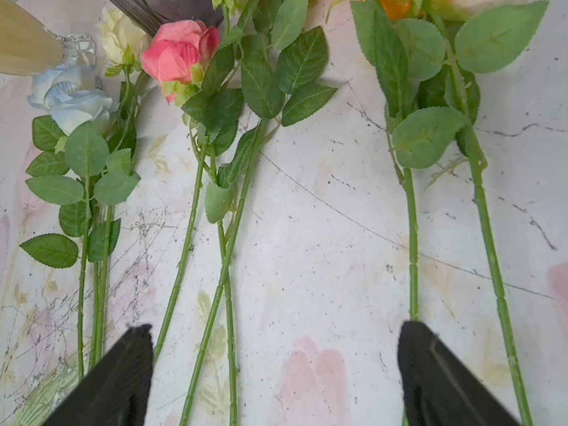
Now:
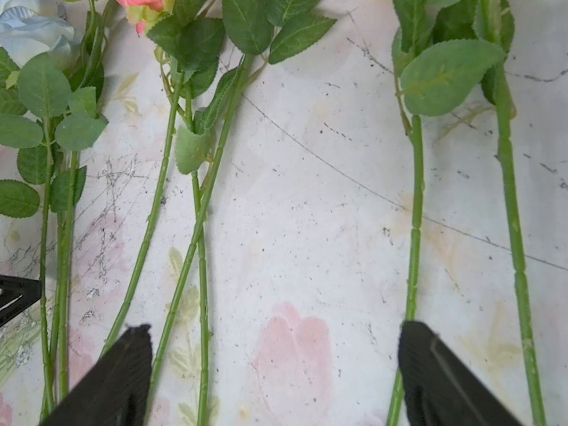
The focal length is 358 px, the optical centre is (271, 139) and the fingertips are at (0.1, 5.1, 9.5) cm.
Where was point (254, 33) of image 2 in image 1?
[268, 100]
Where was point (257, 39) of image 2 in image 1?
[271, 105]
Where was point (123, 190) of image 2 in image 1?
[154, 240]
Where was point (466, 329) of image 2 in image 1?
[462, 352]
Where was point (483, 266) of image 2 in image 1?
[473, 295]
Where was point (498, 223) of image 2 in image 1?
[481, 256]
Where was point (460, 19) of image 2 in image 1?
[438, 87]
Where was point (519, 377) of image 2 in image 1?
[510, 393]
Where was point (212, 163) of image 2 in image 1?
[235, 213]
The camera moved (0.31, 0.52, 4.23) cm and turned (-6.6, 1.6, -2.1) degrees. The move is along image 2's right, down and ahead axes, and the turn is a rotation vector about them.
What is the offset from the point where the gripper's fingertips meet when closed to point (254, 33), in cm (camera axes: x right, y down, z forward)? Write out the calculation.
In image 1: (268, 100)
Lens distortion: small, but non-square pixels can throw off triangulation
Depth by eye ≈ 25.6 cm
Right of the camera ≈ -1.2 cm
Down from the camera ≈ -7.1 cm
Offset = (right, down, depth) - fingertips = (-1.2, -7.1, 25.6) - (0.1, 5.1, 9.5) = (-1.3, -12.2, 16.1) cm
Would closing now pinch that exact spot? no
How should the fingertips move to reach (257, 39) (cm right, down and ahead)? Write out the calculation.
In image 1: (271, 105)
Lens distortion: small, but non-square pixels can throw off triangulation
Depth by eye ≈ 25.7 cm
Right of the camera ≈ -1.1 cm
Down from the camera ≈ -6.7 cm
Offset = (right, down, depth) - fingertips = (-1.1, -6.7, 25.7) - (0.1, 5.1, 9.5) = (-1.2, -11.8, 16.2) cm
Would closing now pinch that exact spot? no
